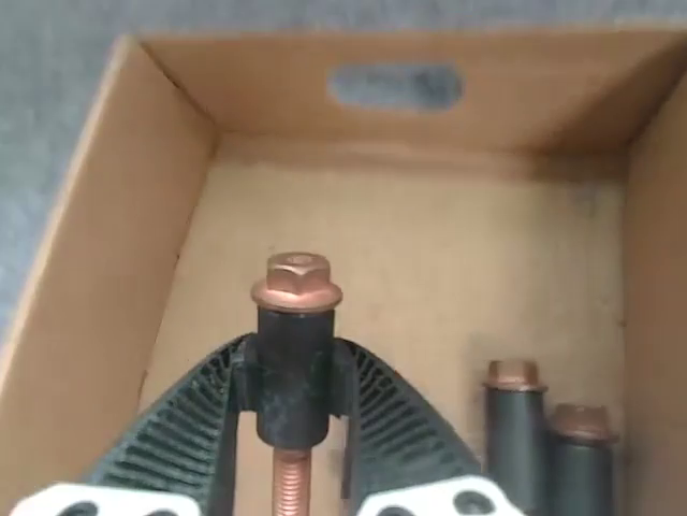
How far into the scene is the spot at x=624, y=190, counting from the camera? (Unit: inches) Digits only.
7.6
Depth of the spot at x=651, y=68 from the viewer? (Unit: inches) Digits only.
6.0
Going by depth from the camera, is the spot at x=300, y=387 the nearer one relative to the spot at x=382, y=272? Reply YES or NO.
YES.
